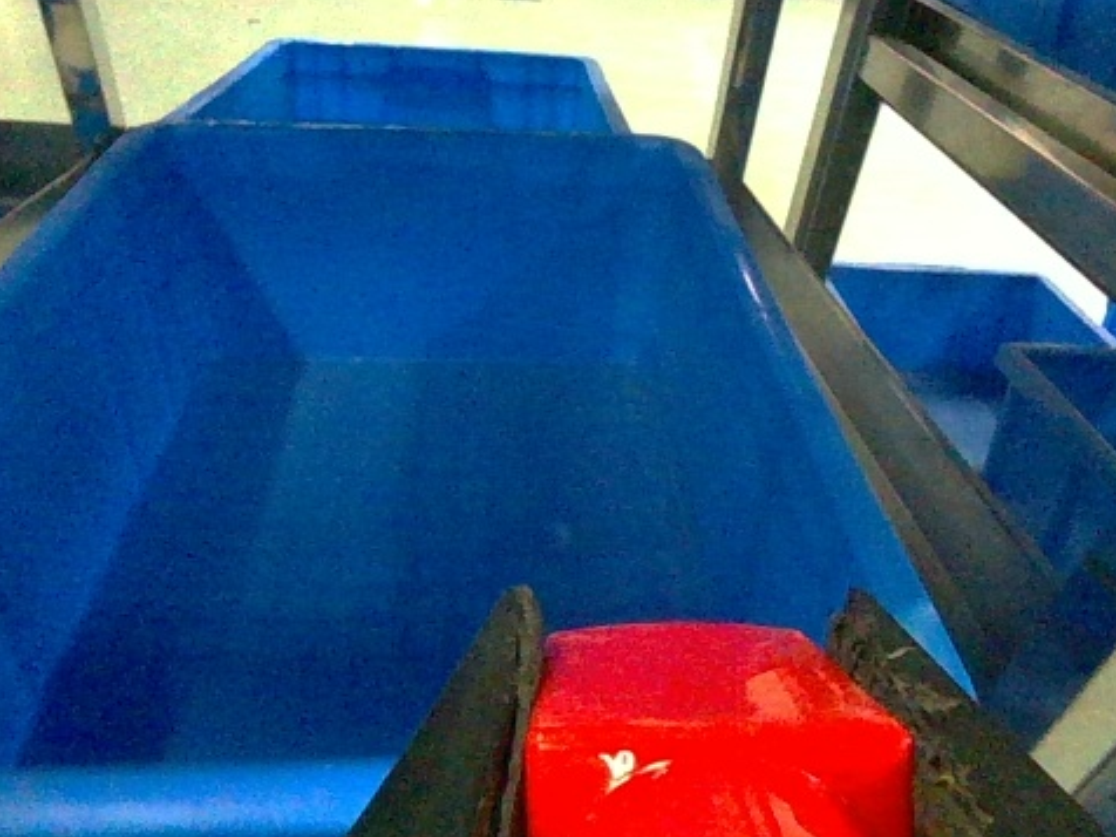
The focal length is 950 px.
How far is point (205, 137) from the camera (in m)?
0.53
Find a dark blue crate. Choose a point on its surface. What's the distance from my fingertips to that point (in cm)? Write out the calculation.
Where the fingertips would meet: at (671, 602), depth ~ 10.1 cm
Dark blue crate: at (291, 83), depth ~ 89.8 cm
Forward = object depth - fingertip depth = 89.8 - 10.1 = 79.7 cm
Right of the fingertips ~ -29.1 cm
Down from the fingertips ~ -31.6 cm
Total distance = sqrt(forward**2 + right**2 + down**2) = sqrt(79.7**2 + (-29.1)**2 + (-31.6)**2) = 90.5 cm
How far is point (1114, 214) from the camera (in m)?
0.55
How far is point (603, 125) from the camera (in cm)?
78.2
